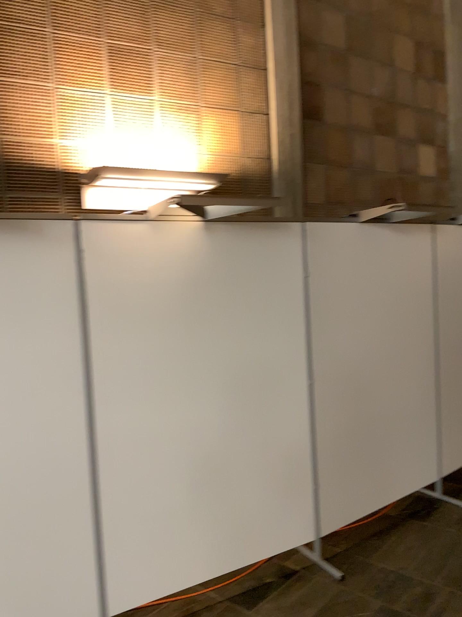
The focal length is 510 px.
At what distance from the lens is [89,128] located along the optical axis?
2.49 meters

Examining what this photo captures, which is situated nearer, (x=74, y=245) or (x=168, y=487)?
(x=74, y=245)

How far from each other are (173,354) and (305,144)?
1620 millimetres

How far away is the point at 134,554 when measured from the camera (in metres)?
2.40

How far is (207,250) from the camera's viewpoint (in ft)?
8.38

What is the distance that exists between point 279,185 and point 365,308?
36.6 inches

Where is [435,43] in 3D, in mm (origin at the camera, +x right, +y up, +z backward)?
(1646, 2066, -4094)

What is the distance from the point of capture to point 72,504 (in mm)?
2242

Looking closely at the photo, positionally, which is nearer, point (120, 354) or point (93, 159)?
point (120, 354)

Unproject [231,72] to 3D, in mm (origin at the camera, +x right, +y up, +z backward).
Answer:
(6, 1296, -2893)

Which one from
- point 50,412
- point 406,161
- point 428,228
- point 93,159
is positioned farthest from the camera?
point 406,161

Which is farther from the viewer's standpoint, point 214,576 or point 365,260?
point 365,260

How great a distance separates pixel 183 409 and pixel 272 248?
97 centimetres

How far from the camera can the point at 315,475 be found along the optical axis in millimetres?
2936

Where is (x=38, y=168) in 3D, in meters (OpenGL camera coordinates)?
(-0.89, 0.62, -2.38)

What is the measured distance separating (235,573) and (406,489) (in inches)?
54.8

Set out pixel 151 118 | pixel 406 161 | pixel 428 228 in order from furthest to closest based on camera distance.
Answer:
pixel 406 161, pixel 428 228, pixel 151 118

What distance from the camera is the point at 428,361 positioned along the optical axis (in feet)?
11.9

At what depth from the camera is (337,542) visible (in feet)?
10.1

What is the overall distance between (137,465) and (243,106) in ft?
6.66

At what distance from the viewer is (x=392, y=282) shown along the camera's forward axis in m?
3.34

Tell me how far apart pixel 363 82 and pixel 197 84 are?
138cm

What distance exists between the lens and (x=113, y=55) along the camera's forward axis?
2545 millimetres
